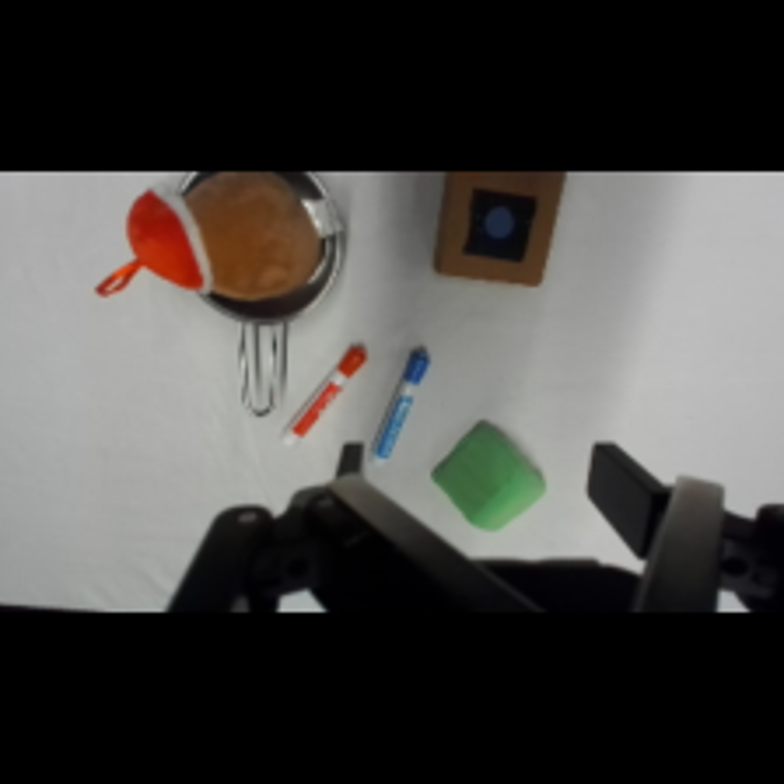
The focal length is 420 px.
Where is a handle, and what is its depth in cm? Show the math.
Position in the image: (257, 362)
Edges: (239, 369), (285, 369)
Apparent size = 285 − 239 = 46 px
Actual size ≈ 4.5 cm
Distance from the camera = focal length × actual size ÷ apparent size = 420 × 4.5 ÷ 46 = 41.1 cm
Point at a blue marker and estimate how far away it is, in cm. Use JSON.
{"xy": [418, 365], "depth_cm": 39.9}
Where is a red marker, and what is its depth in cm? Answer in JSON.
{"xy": [355, 358], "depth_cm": 40.1}
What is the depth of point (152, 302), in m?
0.40
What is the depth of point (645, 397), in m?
0.42
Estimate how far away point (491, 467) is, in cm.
40.6
